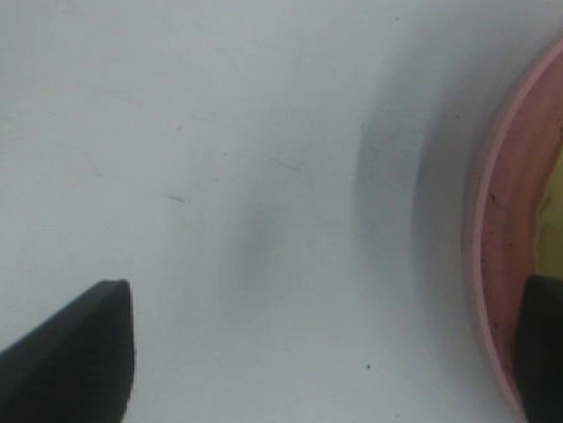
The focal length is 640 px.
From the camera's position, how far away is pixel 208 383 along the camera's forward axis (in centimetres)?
24.5

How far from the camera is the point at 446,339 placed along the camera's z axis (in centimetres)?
25.6

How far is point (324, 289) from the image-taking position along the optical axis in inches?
9.77

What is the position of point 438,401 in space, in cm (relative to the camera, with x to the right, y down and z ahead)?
(6.2, 7.4, 25.7)

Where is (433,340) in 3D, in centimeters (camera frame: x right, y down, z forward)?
(6.0, 5.1, 25.5)

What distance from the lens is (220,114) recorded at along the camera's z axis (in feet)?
0.78

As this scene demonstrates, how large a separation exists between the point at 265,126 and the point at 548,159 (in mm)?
109

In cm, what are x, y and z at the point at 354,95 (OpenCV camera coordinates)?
(2.8, -4.5, 24.5)

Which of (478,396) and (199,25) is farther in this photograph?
(478,396)

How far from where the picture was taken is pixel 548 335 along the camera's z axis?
0.349 feet

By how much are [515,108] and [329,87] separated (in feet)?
0.23

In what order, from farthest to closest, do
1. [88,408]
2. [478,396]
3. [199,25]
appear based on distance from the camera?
1. [478,396]
2. [199,25]
3. [88,408]

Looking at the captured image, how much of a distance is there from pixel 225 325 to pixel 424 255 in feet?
0.27

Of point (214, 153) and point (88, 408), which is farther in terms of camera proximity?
point (214, 153)

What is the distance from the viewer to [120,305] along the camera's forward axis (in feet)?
0.37

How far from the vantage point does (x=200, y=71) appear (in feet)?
0.77

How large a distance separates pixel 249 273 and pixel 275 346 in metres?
0.03

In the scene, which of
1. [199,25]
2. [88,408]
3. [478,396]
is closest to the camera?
[88,408]

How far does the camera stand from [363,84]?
9.64 inches

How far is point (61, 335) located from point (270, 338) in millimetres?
155

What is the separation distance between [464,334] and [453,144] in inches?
2.97

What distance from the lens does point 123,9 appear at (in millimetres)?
231

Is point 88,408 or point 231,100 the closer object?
point 88,408
